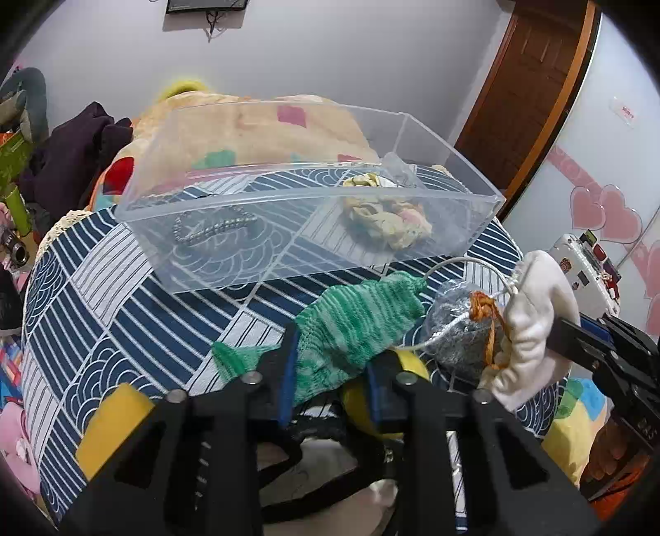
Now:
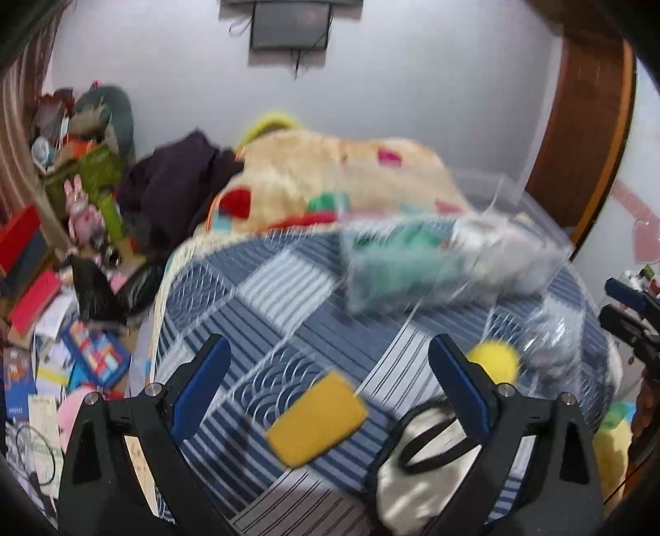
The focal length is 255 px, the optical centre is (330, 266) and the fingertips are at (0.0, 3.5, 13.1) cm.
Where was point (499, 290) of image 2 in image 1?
[398, 252]
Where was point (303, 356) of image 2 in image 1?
[119, 352]
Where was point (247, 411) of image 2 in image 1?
[77, 421]
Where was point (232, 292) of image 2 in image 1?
[66, 281]
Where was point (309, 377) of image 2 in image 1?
[123, 378]
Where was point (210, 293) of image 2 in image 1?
[51, 285]
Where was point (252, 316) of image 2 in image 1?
[78, 307]
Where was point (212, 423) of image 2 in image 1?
[53, 439]
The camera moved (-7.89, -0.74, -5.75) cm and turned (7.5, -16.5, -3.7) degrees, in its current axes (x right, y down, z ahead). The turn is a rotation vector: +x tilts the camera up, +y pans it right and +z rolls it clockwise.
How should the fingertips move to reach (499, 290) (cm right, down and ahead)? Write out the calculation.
In image 1: (398, 252)
Lens distortion: too large to triangulate
Estimated depth: about 22.2 cm
Right of the camera: about 17.6 cm
Down from the camera: about 2.5 cm
Offset = (right, down, depth) - fingertips = (17.6, 2.5, 22.2) - (0.0, 3.5, 13.1) = (17.6, -1.0, 9.1) cm
Is that point where the fingertips would close? no
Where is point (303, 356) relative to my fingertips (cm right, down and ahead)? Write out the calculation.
In image 1: (119, 352)
Lens distortion: too large to triangulate
Estimated depth: about 19.2 cm
Right of the camera: about -2.2 cm
Down from the camera: about 7.1 cm
Offset = (right, down, depth) - fingertips = (-2.2, 7.1, 19.2) - (0.0, 3.5, 13.1) = (-2.2, 3.6, 6.1) cm
Is that point where the fingertips would close? no
